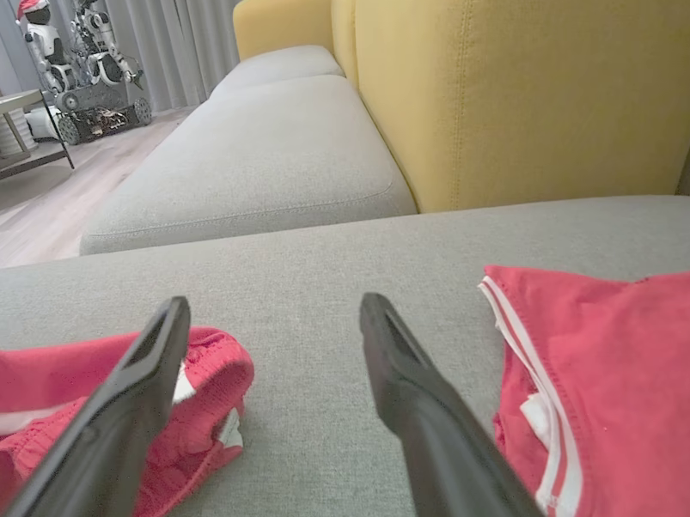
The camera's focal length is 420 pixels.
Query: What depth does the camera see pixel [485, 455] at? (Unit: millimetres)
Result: roughly 69mm
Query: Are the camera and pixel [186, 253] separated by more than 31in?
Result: no
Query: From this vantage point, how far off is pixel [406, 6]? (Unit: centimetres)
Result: roughly 66.3cm
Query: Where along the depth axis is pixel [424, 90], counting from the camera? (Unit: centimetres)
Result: roughly 59.6cm
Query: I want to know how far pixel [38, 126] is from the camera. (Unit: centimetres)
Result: roughly 302.1cm
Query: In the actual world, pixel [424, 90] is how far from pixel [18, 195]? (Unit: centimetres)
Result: roughly 228.2cm
